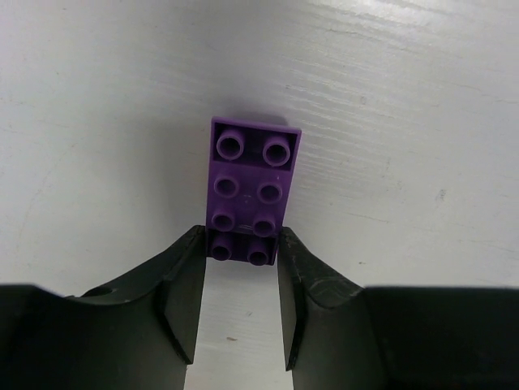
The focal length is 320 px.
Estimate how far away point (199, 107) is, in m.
0.126
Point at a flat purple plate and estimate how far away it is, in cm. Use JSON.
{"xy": [252, 174], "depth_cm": 12.2}
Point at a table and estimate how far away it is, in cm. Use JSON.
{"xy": [405, 97], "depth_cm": 12.2}
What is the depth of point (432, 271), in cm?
17.2
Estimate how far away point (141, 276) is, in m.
0.086
